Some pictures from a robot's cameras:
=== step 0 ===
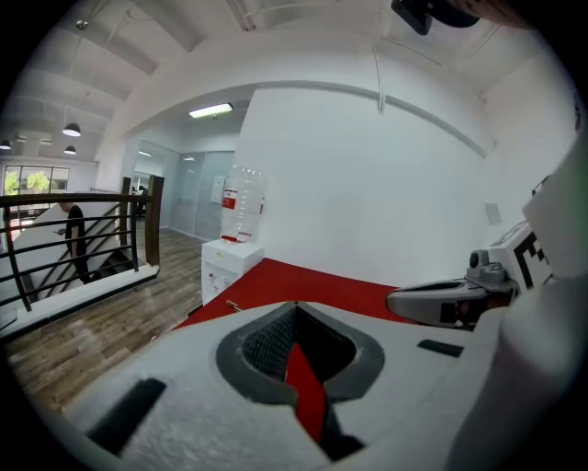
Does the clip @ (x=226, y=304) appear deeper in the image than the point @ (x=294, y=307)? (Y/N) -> Y
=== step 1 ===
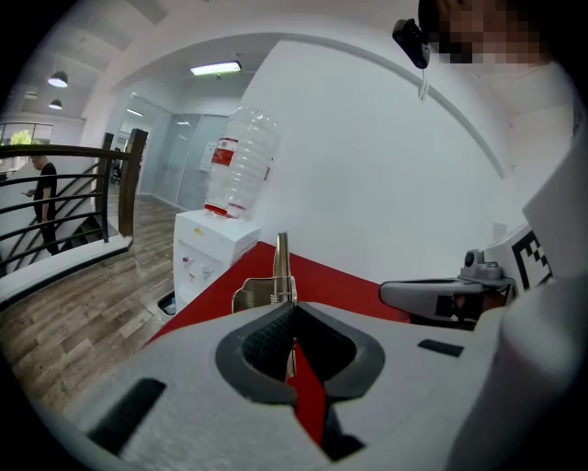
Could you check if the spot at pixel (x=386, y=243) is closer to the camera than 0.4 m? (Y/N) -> N
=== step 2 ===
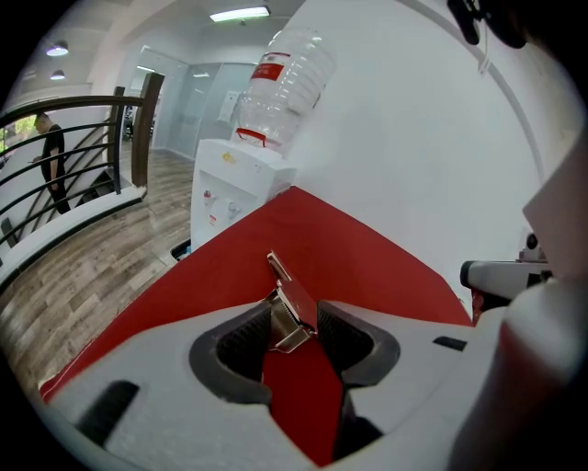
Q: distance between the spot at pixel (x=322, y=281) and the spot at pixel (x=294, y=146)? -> 0.579 m
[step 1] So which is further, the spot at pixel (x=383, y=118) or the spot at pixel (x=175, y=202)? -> the spot at pixel (x=175, y=202)
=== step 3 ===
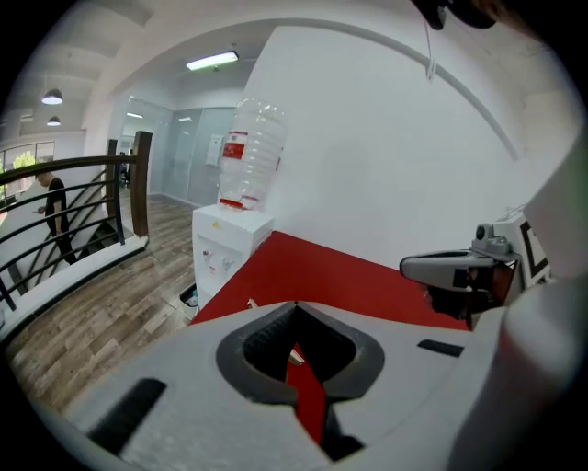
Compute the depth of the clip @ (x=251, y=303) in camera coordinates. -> 0.303 m
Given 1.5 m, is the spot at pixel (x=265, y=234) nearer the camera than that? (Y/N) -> Y
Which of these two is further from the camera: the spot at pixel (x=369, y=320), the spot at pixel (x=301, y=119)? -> the spot at pixel (x=301, y=119)
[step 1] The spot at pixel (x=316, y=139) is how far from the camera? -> 0.613 m
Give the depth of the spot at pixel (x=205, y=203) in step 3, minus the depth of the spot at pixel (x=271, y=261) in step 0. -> 2.236 m
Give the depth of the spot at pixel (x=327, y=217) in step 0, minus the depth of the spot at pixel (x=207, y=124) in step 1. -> -1.692 m
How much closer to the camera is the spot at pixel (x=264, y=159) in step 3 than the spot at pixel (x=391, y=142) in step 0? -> 0.256 m
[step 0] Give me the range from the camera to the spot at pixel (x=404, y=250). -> 0.795 m
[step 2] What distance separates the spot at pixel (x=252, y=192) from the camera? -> 0.388 m
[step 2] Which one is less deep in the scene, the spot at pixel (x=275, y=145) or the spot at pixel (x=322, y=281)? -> the spot at pixel (x=322, y=281)
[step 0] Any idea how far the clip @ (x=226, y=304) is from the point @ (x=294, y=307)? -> 0.467 m
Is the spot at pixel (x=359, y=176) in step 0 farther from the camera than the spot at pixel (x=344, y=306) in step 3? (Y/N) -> Y
